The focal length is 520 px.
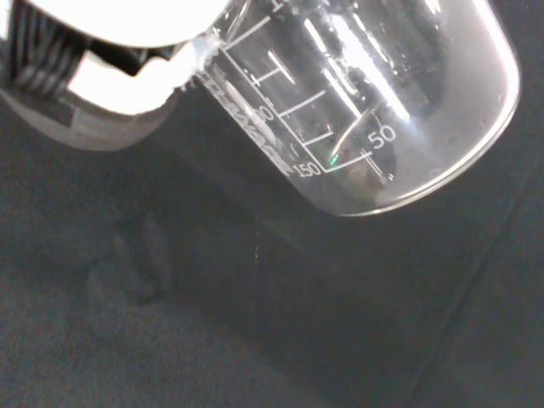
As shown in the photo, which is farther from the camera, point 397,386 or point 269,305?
point 397,386

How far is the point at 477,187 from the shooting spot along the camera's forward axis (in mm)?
368

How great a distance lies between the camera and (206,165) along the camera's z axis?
0.908 feet

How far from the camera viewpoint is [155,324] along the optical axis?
0.890 feet

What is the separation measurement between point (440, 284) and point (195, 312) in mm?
176

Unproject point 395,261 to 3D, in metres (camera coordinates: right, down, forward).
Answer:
(0.079, 0.037, 0.341)

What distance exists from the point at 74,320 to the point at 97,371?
2.9cm

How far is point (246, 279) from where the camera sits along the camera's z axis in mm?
293

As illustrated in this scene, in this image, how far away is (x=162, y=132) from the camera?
0.868 feet

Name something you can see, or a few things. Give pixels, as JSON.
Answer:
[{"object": "handheld beaker", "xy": [365, 94]}]

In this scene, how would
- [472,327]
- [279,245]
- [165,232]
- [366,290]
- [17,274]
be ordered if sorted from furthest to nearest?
[472,327], [366,290], [279,245], [165,232], [17,274]

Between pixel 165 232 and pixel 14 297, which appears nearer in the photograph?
pixel 14 297

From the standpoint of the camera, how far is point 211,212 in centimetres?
28.0

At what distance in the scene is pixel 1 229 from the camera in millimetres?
235

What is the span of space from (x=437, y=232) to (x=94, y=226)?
223 millimetres

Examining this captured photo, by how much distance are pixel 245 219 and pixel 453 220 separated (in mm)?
157

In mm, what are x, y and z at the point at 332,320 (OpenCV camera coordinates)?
(36, 72, 322)

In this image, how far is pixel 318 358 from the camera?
320 mm
